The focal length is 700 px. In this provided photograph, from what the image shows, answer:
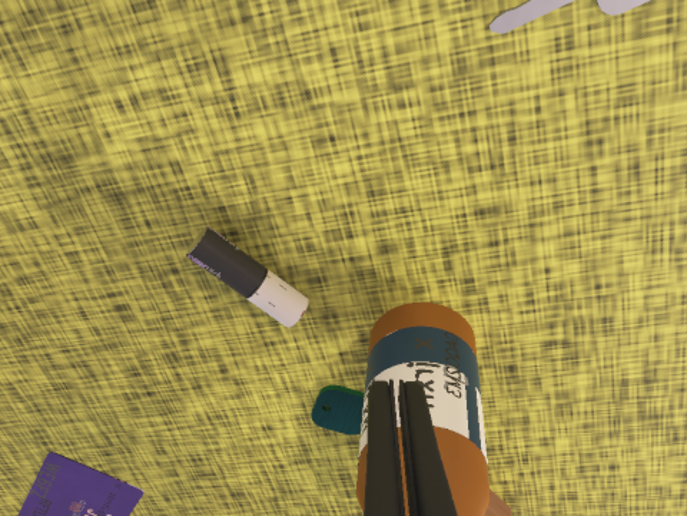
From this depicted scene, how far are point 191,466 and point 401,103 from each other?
0.222m

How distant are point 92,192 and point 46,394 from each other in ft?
0.405

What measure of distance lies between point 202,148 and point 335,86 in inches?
2.13

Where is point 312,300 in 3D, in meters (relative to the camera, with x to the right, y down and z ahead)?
(-0.013, 0.017, 0.286)

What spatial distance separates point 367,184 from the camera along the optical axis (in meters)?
0.253

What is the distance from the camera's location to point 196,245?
25.9cm

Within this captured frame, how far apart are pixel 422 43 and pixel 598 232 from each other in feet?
0.314

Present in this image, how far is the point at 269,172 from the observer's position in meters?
0.254

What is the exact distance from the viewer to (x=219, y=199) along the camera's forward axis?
26.2 centimetres

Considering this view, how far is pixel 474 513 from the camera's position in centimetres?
21.8

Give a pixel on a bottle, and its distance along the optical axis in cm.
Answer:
(451, 392), 24.3 cm

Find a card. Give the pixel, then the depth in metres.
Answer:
(78, 490), 0.375 metres

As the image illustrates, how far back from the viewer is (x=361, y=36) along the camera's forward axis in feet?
0.730

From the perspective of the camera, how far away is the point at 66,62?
9.31 inches

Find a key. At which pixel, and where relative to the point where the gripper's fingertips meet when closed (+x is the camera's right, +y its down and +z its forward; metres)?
[339,409], offset (-0.011, 0.045, 0.192)

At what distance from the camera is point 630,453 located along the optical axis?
0.320 m

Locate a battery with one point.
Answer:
(248, 277)

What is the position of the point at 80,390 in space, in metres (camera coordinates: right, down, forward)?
(-0.125, 0.063, 0.330)

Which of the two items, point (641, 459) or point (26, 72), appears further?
point (641, 459)

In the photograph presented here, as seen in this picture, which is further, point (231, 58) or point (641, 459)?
point (641, 459)
